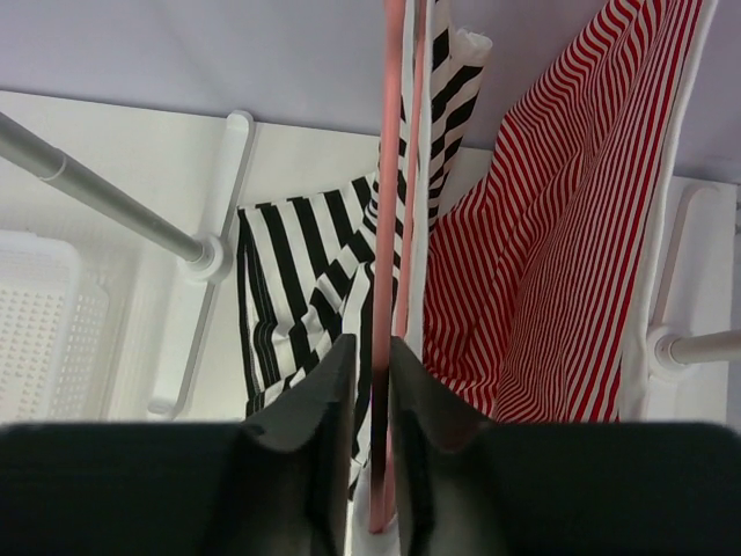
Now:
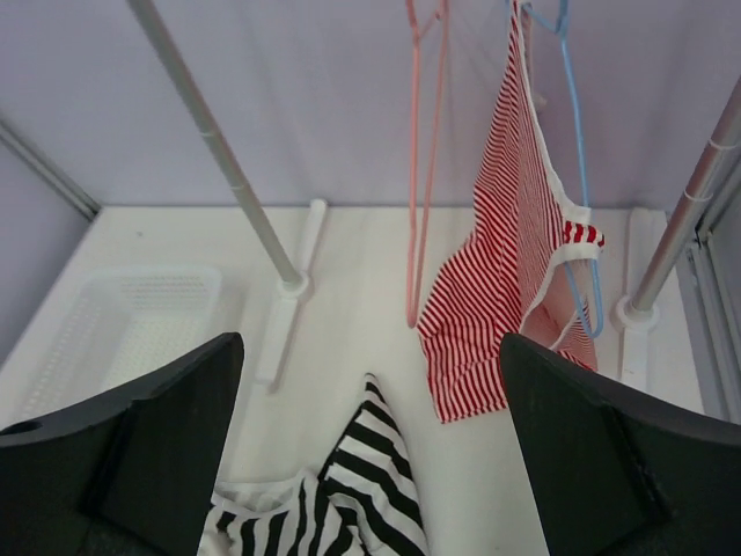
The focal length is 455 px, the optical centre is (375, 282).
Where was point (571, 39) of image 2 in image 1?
out of view
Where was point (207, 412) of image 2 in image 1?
on the gripper
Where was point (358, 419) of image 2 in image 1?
hidden
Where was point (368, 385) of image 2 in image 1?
hidden
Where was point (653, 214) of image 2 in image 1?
[722, 194]
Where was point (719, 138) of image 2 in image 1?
out of view
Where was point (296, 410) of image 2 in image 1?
hidden
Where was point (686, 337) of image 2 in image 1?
[723, 387]
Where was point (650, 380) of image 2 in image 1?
hidden
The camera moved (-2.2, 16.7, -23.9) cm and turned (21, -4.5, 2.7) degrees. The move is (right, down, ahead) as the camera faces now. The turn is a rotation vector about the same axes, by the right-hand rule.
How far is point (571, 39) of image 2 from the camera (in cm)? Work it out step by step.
Same point in image 1: out of view, so can't triangulate
Depth ≈ 51.8 cm
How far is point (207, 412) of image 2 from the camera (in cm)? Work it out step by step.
Same point in image 1: it moves with the camera, so can't triangulate
Depth ≈ 11.9 cm
